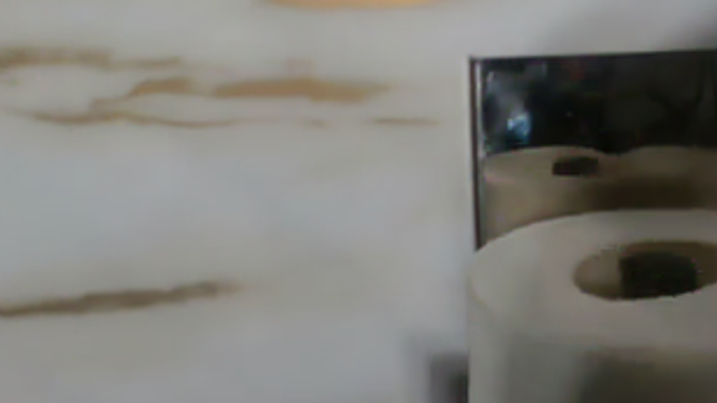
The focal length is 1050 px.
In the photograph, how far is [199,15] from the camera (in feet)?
1.011

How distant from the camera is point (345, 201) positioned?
0.314 m

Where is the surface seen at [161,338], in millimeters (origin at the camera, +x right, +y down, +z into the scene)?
(-60, 42, 330)

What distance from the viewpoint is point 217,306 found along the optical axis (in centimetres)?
32.6

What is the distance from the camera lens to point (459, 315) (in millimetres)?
316

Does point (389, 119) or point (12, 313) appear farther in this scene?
point (12, 313)

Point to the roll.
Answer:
(657,369)

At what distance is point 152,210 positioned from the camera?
1.056 feet

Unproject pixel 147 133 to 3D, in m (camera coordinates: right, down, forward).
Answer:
(-0.060, -0.019, 0.317)

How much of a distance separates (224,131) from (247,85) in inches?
0.60

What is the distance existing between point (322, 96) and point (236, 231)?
0.048 m

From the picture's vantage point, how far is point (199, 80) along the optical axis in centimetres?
31.2

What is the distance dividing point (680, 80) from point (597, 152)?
0.031 meters

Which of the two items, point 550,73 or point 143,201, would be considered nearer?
point 550,73

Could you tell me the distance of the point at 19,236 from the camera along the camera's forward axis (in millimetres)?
328

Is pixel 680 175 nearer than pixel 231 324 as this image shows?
Yes

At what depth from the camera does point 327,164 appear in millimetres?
312
